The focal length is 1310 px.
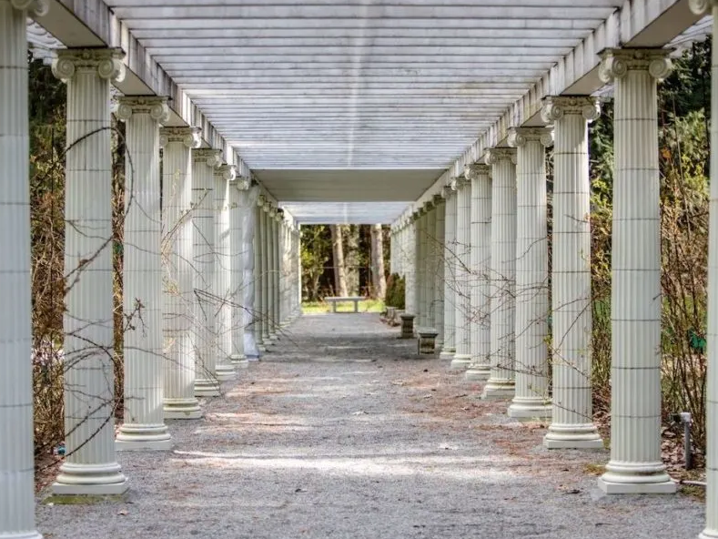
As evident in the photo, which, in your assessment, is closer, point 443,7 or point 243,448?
point 443,7

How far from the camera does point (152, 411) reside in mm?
15532

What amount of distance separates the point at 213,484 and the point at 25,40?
5.67 metres

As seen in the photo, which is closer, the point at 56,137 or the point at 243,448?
the point at 243,448

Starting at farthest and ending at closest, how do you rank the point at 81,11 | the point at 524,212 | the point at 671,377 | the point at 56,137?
the point at 56,137 > the point at 524,212 > the point at 671,377 > the point at 81,11

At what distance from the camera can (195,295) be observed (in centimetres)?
1904

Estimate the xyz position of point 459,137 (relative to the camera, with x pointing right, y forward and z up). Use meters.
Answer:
(1.82, 23.71, 2.40)

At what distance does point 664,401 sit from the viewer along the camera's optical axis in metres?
15.9

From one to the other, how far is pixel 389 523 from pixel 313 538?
867 mm

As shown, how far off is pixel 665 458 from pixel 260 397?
9.14 metres

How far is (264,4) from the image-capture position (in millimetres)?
12356

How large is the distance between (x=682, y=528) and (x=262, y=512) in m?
3.64

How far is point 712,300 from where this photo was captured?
903cm

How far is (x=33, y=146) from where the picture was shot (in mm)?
29223

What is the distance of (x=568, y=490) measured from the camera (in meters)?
12.7

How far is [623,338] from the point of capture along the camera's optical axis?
40.1 ft

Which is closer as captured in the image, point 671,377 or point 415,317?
point 671,377

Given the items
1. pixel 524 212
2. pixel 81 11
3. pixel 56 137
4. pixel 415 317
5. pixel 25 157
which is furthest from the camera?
pixel 415 317

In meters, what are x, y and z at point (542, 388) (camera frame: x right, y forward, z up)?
(2.65, 18.82, -1.71)

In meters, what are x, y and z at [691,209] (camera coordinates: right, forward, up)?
(3.42, 13.45, 0.61)

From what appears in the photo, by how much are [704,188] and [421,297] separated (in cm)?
2236

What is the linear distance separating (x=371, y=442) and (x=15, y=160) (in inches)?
339

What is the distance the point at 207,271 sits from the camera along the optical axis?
2156cm
